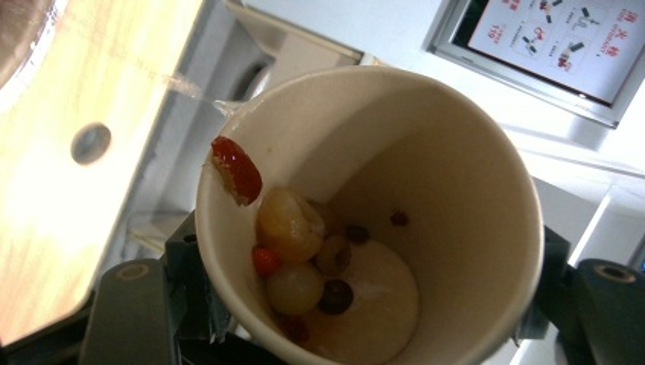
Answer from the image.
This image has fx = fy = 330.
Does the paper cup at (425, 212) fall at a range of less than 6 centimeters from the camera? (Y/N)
N.
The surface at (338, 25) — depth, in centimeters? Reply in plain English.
In camera coordinates, the surface at (338, 25) has a depth of 140.5 centimeters.
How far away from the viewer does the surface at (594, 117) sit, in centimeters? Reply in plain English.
The camera sees the surface at (594, 117) at a depth of 127.9 centimeters.
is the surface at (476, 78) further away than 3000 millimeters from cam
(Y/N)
N.
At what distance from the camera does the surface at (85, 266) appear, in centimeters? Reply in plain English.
From the viewpoint of this photo, the surface at (85, 266) is 43.6 centimeters away.
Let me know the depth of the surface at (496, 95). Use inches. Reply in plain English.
The range from the camera to the surface at (496, 95) is 52.9 inches.
